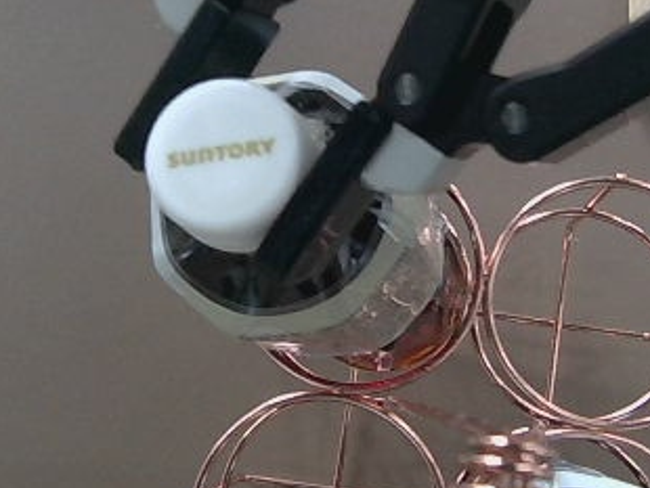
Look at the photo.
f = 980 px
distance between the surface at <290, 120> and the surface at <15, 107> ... 0.329 metres.
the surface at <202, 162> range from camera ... 0.189 metres.
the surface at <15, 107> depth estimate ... 0.479 metres.
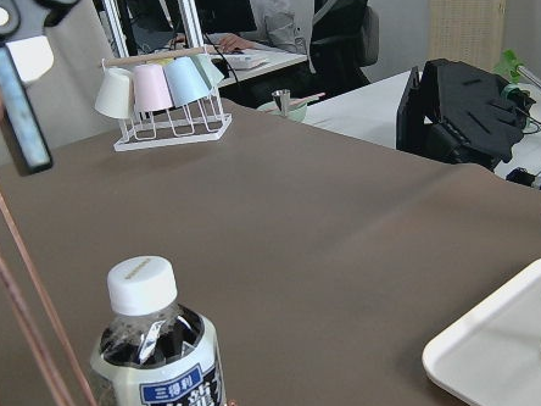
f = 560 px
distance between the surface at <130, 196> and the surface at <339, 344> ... 0.538 metres.
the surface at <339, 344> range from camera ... 0.518 metres.
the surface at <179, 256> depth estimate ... 0.727 metres.
